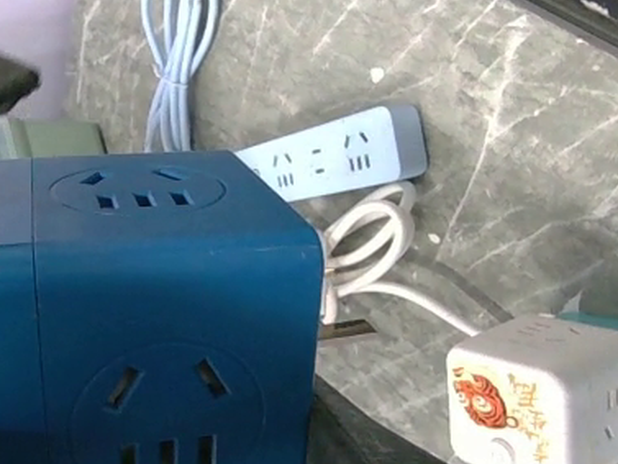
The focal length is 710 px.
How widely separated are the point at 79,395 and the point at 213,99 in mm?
513

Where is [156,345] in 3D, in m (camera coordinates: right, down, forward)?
(-0.023, 0.017, 0.102)

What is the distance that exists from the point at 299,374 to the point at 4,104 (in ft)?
0.211

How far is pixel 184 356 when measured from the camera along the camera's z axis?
104 millimetres

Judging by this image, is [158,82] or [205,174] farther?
[158,82]

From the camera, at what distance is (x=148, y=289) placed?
99mm

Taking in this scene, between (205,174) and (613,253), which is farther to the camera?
(613,253)

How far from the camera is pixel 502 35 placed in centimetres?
39.4

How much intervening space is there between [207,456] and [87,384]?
0.024 m

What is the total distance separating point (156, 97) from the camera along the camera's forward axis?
60.7 cm

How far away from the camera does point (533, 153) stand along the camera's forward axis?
0.393 metres

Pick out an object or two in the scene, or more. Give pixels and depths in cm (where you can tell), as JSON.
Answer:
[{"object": "looped white cord", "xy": [368, 241]}, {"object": "white cube adapter", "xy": [545, 402], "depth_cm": 30.2}, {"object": "white power strip", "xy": [335, 151], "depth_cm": 45.8}]

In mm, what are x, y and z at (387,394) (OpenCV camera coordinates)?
(52, 112, 501)

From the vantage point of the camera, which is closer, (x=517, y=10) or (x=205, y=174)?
(x=205, y=174)

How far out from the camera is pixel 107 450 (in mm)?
104

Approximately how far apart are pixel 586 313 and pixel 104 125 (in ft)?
1.748

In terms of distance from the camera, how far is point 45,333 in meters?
0.096

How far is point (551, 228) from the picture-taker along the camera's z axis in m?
0.392
